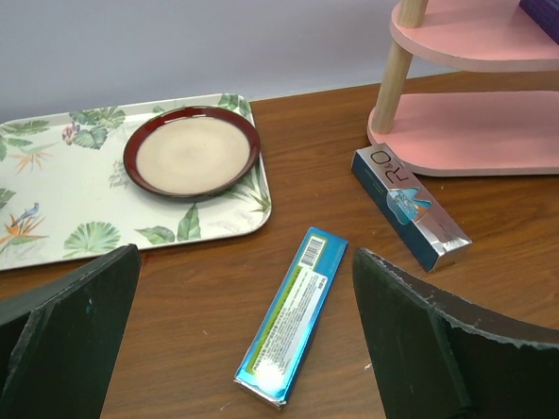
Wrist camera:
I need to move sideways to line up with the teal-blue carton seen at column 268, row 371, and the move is 0.012 m to the right.
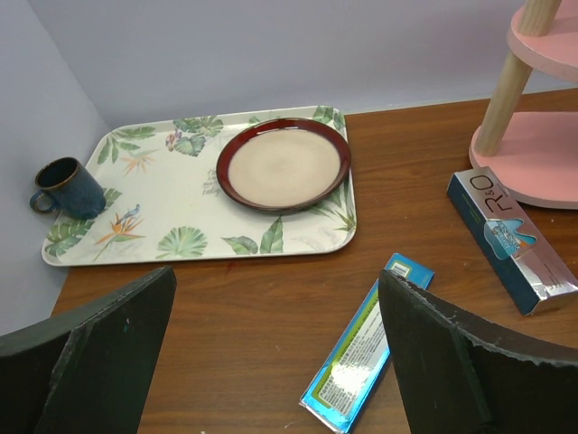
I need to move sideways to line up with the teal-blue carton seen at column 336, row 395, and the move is 0.046 m to the right.
